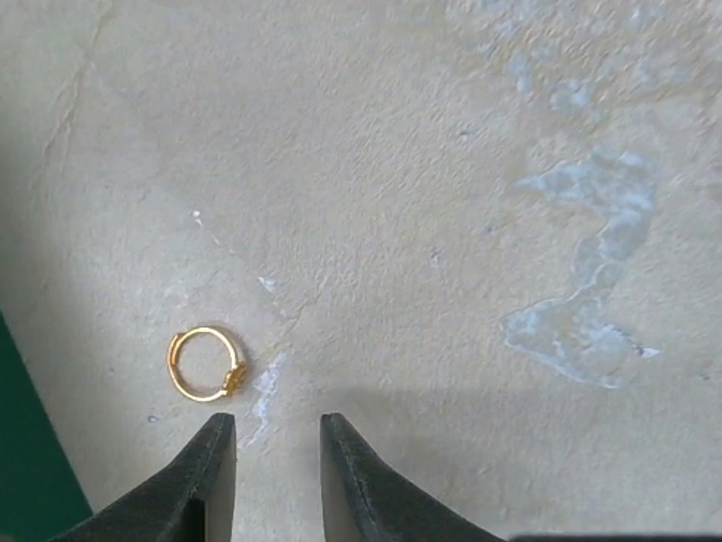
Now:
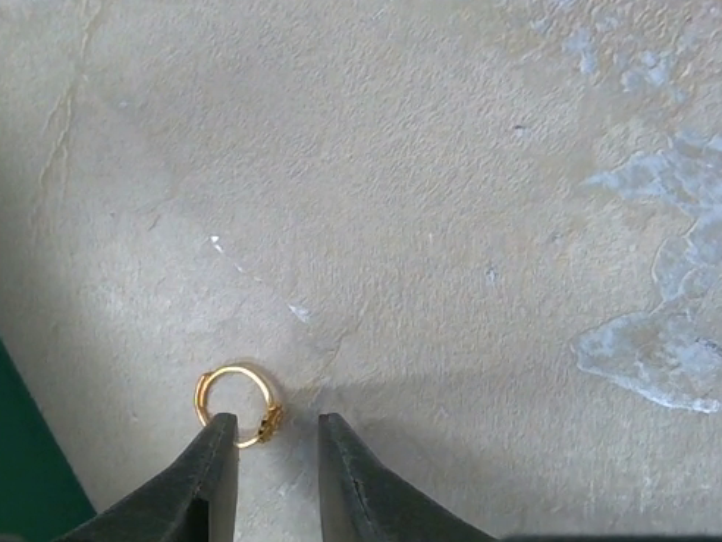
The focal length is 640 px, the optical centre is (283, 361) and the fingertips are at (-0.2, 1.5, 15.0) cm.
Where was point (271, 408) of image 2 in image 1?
[236, 367]
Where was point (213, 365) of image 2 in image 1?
[186, 326]
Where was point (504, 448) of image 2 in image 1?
[439, 413]
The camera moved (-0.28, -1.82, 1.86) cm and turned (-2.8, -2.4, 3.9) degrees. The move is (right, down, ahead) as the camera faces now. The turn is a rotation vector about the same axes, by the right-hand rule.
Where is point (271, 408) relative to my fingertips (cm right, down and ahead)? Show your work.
Same point in image 1: (236, 367)
Lens distortion: small
With the camera's turn undone = (236, 367) rotated by (2.8, 2.4, -3.9) degrees = (262, 338)
Disparity in y = 338 - 408 = -70 px
Pixels from centre = 338 - 361 = -23 px
Depth = (focal length * move down - pixels from centre * move ahead) / disparity = (640 * (-1.82) - (-23) * 1.86) / (-70) = (-1164.8 - (-42.78)) / (-70) = -1122.02 / (-70) = 16.0 cm
Right of the camera = (x - centre x) * depth / focal length = (271 - 283) * 16.0 / 640 = -0.3 cm
Down from the camera = (y - centre y) * depth / focal length = (408 - 361) * 16.0 / 640 = 1.2 cm
Offset = (right, down, depth) - fingertips = (-0.3, 1.2, 16.0) - (-0.2, 1.5, 15.0) = (-0.1, -0.3, 1.0) cm
Between the fingers? maybe
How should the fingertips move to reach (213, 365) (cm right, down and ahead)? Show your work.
Same point in image 1: (186, 326)
Lens distortion: small
With the camera's turn undone = (186, 326) rotated by (2.8, 2.4, -3.9) degrees = (210, 301)
Disparity in y = 301 - 365 = -64 px
Pixels from centre = 301 - 361 = -60 px
Depth = (focal length * move down - pixels from centre * move ahead) / disparity = (640 * (-1.82) - (-60) * 1.86) / (-64) = (-1164.8 - (-111.6)) / (-64) = -1053.2 / (-64) = 16.5 cm
Right of the camera = (x - centre x) * depth / focal length = (213 - 283) * 16.5 / 640 = -1.8 cm
Down from the camera = (y - centre y) * depth / focal length = (365 - 361) * 16.5 / 640 = 0.1 cm
Offset = (right, down, depth) - fingertips = (-1.8, 0.1, 16.5) - (-0.2, 1.5, 15.0) = (-1.6, -1.4, 1.5) cm
Between the fingers? no
